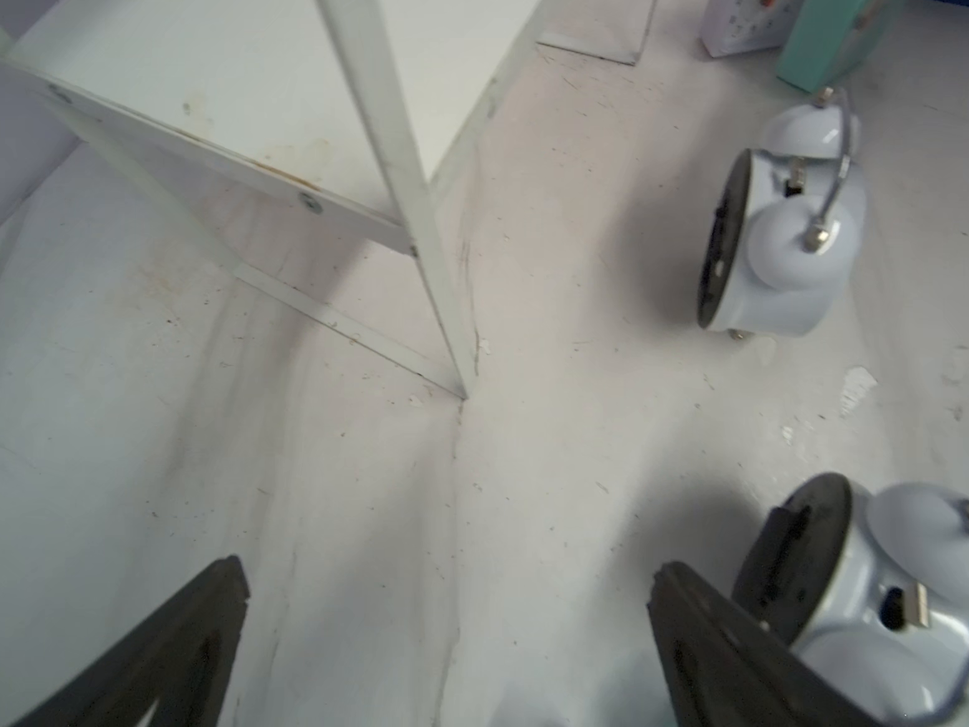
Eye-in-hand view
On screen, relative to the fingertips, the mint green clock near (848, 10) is higher.
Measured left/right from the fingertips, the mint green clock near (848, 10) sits 24.0cm right.
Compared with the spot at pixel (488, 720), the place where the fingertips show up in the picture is higher.
